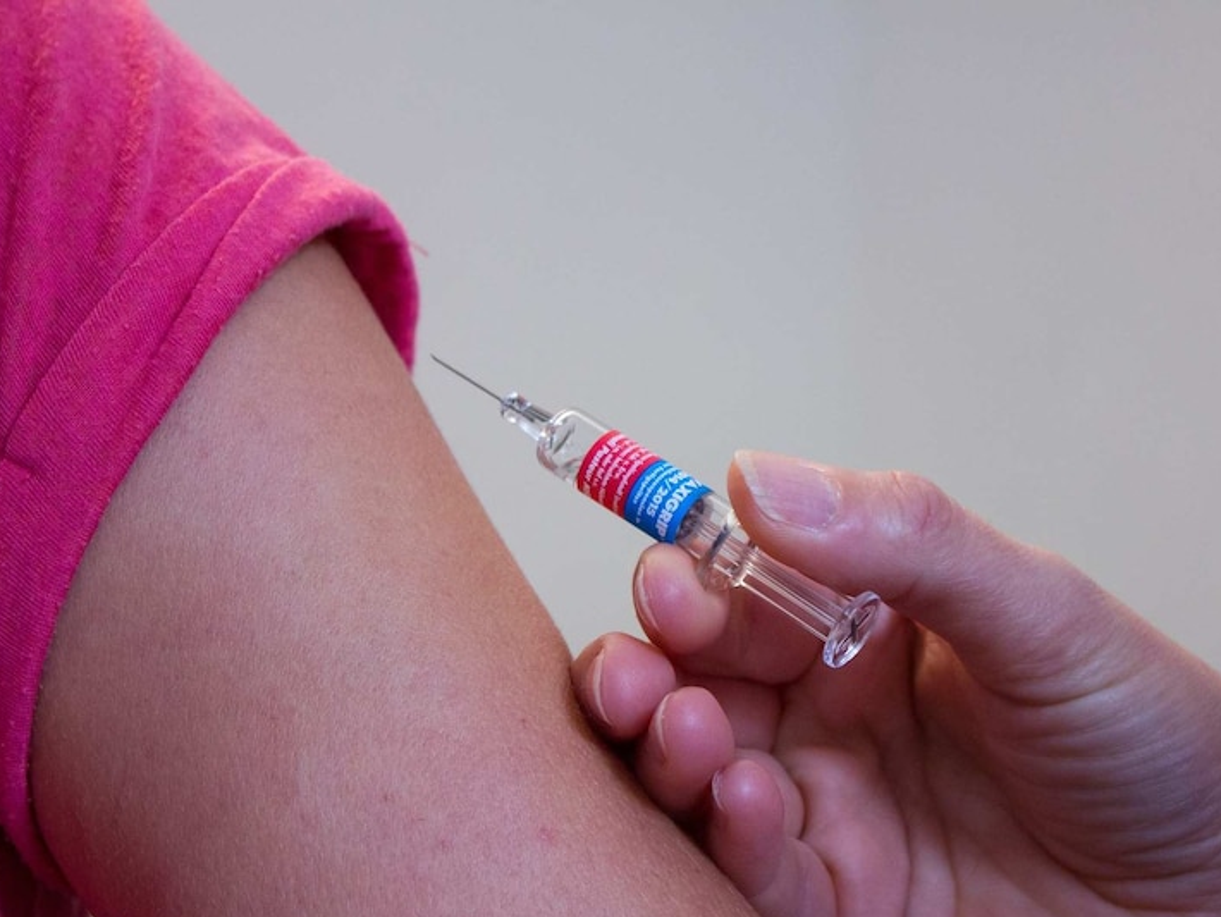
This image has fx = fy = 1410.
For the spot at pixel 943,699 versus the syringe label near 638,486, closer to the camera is the syringe label near 638,486.
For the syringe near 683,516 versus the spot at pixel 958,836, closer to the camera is the syringe near 683,516.
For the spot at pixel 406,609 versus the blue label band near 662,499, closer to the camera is the spot at pixel 406,609.
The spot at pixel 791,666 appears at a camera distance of 27 cm.
